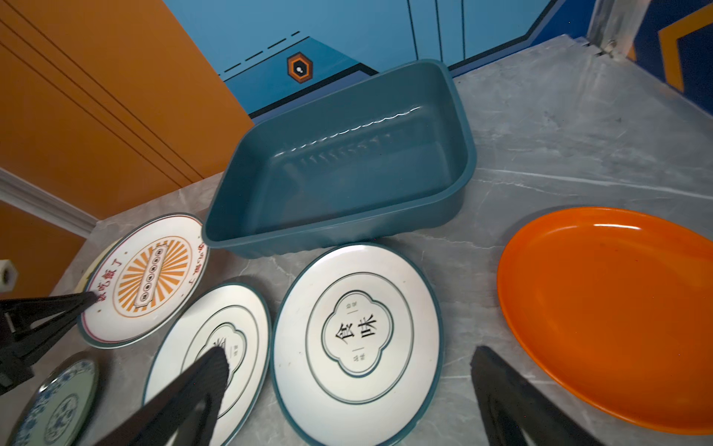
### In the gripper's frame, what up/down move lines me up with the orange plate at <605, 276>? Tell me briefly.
Move the gripper 4.4 cm down.

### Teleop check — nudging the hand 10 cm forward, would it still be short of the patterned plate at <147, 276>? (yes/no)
Yes

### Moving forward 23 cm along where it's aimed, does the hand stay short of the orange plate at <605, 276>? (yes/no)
No

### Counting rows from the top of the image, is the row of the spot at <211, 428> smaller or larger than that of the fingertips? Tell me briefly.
The row number is larger for the spot at <211, 428>.

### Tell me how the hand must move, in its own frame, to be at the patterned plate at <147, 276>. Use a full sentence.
Go 27.7 cm to the left, 14.0 cm down and 21.8 cm forward.

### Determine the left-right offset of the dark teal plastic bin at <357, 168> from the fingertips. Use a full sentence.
Lining my fingers up with the dark teal plastic bin takes a sideways move of 1.9 cm to the right.

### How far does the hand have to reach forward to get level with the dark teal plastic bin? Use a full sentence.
The gripper's remaining advance to be level with the dark teal plastic bin is 31.5 cm.

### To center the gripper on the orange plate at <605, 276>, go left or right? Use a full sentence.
To line up with the orange plate at <605, 276>, the gripper must shift right.

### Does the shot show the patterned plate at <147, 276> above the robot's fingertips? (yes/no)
Yes.

